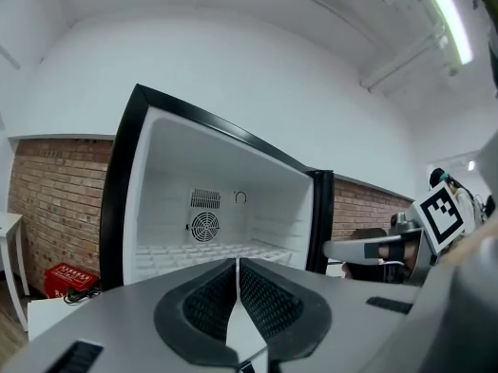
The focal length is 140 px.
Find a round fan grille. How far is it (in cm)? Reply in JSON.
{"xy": [206, 226], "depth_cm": 37.1}
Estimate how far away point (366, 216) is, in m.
1.192
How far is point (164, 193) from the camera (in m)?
0.315
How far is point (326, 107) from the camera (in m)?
1.001
